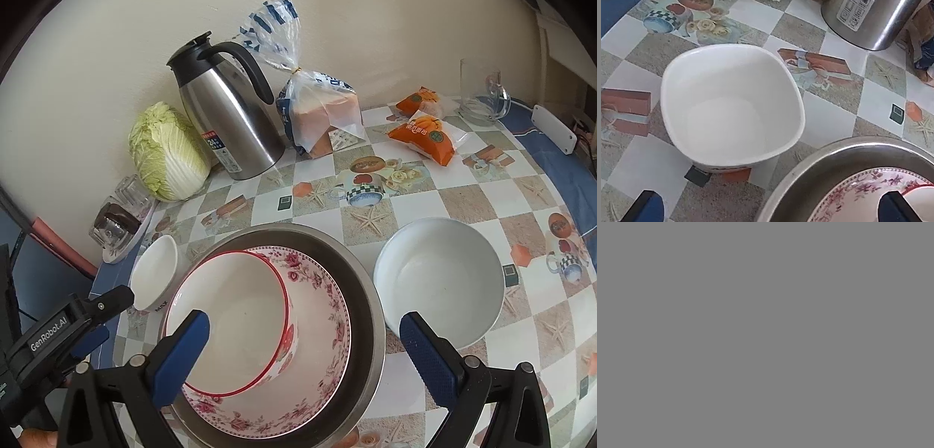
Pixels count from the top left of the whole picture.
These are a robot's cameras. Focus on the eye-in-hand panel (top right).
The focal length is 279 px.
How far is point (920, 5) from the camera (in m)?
0.39
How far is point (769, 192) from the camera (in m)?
0.24
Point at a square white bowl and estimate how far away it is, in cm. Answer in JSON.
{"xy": [732, 107], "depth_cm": 27.4}
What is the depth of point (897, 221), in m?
0.09
